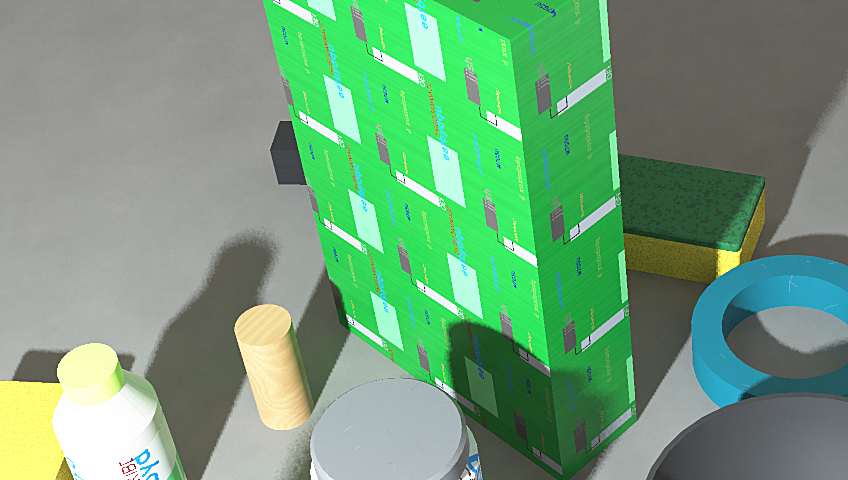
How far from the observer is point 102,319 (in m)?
1.017

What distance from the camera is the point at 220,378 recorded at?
0.969 meters

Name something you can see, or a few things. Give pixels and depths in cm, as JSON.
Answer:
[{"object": "sponge", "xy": [688, 218], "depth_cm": 96.3}]

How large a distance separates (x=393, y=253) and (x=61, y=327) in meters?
0.246

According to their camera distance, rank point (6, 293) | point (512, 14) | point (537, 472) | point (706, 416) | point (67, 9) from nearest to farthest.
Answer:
1. point (512, 14)
2. point (706, 416)
3. point (537, 472)
4. point (6, 293)
5. point (67, 9)

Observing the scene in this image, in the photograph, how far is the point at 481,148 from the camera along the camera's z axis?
754 mm

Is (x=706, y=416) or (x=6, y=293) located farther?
(x=6, y=293)

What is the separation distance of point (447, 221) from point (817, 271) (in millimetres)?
238

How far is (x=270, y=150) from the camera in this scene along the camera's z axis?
106.8 cm

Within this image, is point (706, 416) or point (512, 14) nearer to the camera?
point (512, 14)

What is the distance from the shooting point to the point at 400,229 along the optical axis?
0.859 metres

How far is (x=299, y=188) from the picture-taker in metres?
1.082

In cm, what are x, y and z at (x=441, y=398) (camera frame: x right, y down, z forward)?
(0.8, 7.1, 75.9)

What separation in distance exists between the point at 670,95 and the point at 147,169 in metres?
0.343

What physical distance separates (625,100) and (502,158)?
1.230 ft

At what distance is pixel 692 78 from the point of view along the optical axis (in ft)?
3.642

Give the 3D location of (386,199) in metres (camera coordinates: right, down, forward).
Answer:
(-0.019, -0.020, 0.852)

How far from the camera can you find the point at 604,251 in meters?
0.808
